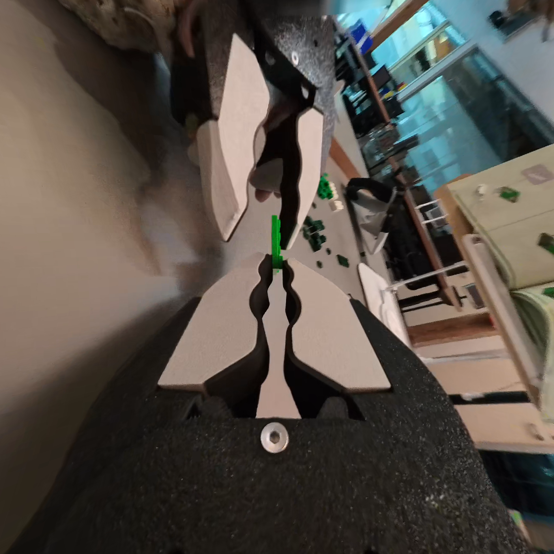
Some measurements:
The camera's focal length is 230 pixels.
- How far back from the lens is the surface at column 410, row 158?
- 4.539 m
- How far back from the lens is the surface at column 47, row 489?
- 0.078 m
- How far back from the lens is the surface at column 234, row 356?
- 0.071 m
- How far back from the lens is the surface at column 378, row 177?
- 4.621 m
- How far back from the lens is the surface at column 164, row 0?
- 0.122 m
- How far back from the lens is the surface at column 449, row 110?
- 4.197 m
